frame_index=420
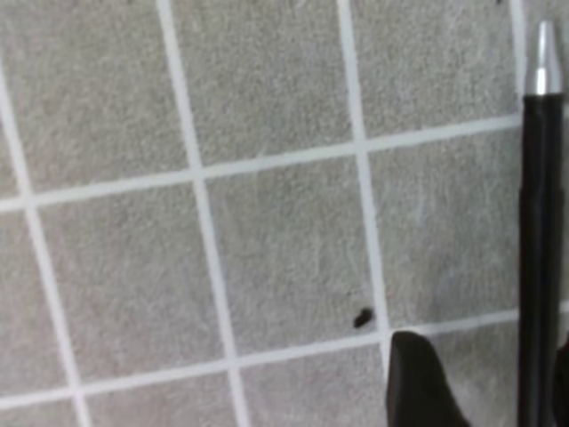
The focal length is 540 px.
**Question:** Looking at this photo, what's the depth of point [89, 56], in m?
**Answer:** 0.123 m

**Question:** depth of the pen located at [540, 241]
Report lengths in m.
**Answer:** 0.118 m

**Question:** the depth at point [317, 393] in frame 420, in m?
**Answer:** 0.147 m

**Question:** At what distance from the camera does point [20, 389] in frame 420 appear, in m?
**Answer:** 0.139 m

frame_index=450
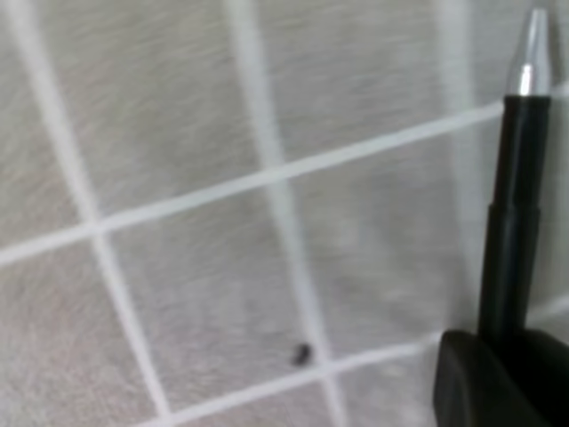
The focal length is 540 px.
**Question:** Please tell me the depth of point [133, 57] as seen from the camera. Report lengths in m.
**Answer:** 0.111 m

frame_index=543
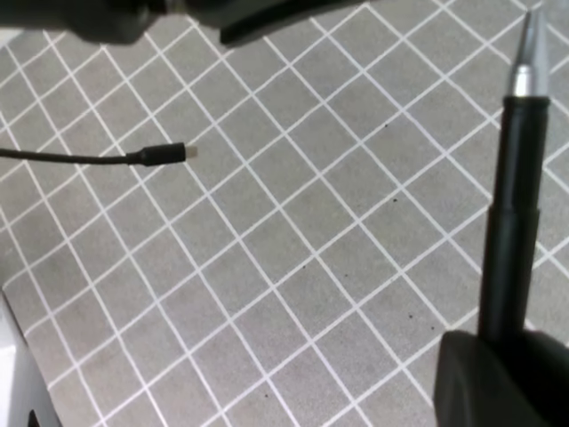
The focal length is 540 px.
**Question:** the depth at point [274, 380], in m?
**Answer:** 0.345 m

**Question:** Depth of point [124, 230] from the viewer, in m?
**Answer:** 0.405 m

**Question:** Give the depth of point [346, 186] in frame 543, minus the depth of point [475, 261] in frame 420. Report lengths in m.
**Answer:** 0.235 m

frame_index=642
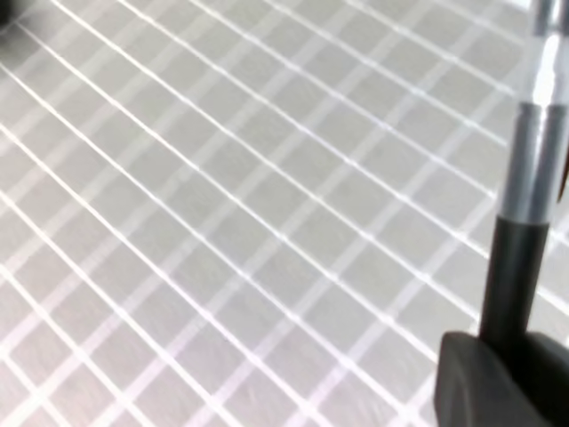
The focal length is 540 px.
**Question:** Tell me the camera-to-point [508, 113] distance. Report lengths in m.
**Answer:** 0.378 m

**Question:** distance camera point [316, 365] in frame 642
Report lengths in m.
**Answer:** 0.336 m

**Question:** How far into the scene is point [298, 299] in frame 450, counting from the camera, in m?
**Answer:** 0.130 m

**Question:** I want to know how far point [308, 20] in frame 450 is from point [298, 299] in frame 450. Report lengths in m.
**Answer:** 0.063 m

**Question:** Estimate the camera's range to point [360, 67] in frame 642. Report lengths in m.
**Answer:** 0.411 m

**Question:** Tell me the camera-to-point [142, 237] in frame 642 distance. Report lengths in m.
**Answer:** 0.381 m

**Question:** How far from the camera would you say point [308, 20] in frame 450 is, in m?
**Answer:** 0.114 m

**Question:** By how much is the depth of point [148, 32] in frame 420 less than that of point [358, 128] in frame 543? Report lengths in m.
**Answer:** 0.266 m

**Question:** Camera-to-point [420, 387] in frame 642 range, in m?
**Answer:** 0.325 m

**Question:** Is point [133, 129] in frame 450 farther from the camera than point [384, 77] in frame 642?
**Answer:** No

